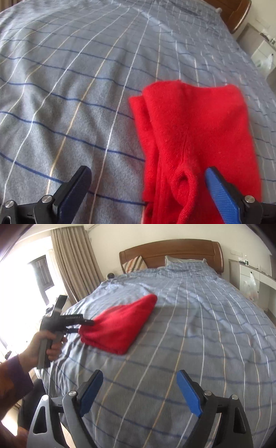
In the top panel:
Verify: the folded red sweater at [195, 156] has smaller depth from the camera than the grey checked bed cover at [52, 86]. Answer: yes
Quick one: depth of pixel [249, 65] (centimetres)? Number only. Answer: 63.7
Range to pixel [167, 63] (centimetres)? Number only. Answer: 30.9
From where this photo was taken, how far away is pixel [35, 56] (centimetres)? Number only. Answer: 20.7
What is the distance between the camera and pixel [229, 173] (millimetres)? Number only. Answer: 133
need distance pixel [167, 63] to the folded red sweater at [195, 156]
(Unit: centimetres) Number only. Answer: 22.9
